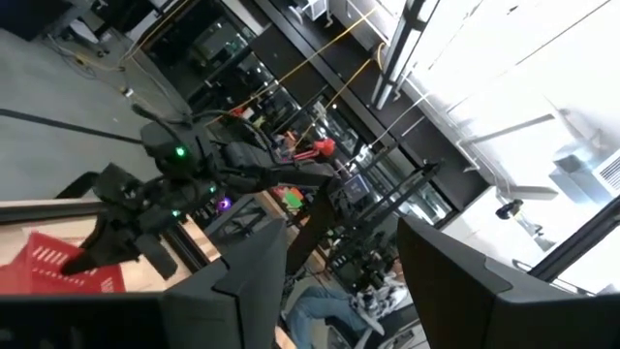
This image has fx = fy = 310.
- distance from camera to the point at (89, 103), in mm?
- 2750 mm
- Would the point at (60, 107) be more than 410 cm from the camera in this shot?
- No
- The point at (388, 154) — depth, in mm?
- 4663 mm
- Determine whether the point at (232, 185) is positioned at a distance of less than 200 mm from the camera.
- No
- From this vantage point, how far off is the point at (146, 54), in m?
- 4.599 m
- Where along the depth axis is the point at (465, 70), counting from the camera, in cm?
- 363.5 cm
